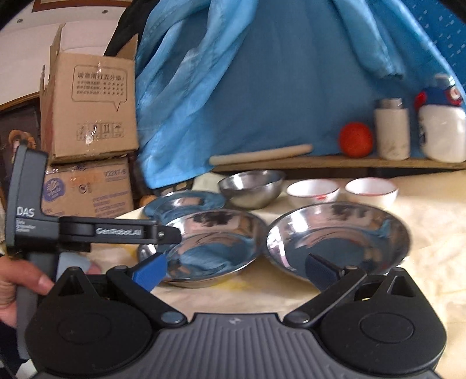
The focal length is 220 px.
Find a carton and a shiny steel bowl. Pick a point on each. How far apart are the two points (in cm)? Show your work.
Carton: at (88, 107), depth ≈ 27.4 cm
Shiny steel bowl: at (250, 190), depth ≈ 35.5 cm
Offset across the image ≈ 30.7 cm
Depth offset = 35.5 - 27.4 = 8.1 cm
Straight-line distance = sqrt(offset across the image^2 + depth offset^2) = sqrt(30.7^2 + 8.1^2) = 31.8 cm
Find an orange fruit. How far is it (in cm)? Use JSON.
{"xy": [355, 138], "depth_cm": 34.3}
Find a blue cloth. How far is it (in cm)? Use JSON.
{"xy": [311, 67], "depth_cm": 37.5}
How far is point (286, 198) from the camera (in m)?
0.405
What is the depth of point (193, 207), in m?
0.426
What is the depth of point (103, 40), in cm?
188.0
